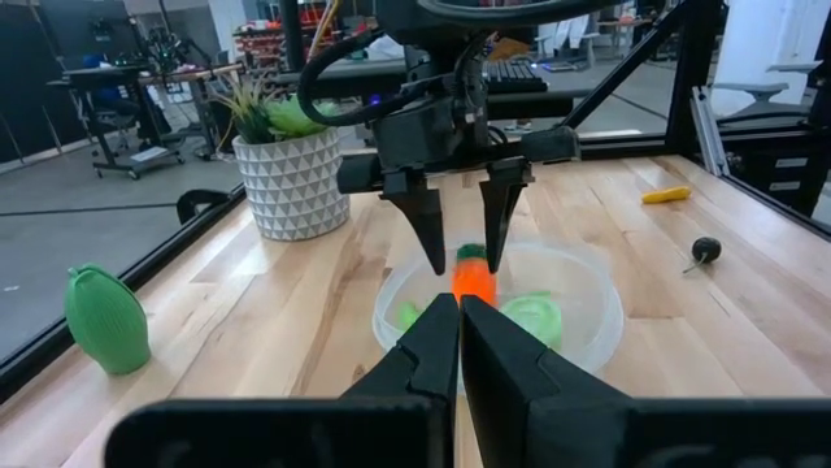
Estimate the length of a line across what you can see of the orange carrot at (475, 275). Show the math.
True size: about 3.3 cm
Edges: (453, 275), (494, 275)
Size in pixels = 494 - 453 = 41 px
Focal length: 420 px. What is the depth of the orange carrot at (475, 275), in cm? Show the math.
Depth = focal length * true size / size in pixels = 420 * 3.3 / 41 = 33.8 cm
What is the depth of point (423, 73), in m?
0.291
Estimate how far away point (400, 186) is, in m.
0.316
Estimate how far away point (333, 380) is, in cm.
31.9
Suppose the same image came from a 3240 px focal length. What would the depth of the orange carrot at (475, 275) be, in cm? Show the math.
Depth = focal length * true size / size in pixels = 3240 * 3.3 / 41 = 260.8 cm
